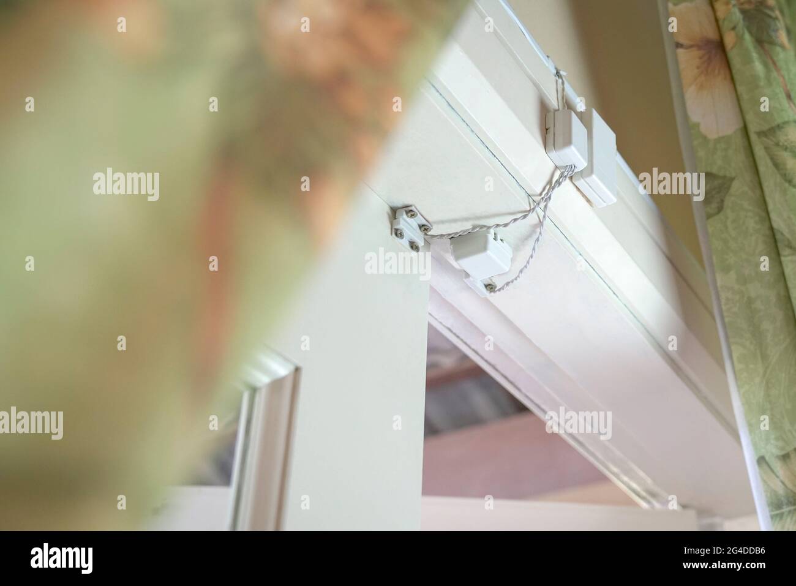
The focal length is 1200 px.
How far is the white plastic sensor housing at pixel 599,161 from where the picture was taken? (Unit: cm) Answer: 72.3 cm.
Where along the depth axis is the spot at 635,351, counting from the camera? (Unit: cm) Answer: 88.1 cm.
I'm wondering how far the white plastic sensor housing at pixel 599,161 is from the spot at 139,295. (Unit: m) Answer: 0.328 m.
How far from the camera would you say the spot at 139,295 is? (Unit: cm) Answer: 50.0 cm.
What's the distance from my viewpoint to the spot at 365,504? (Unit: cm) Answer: 62.7 cm.
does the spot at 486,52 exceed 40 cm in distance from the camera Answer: Yes.
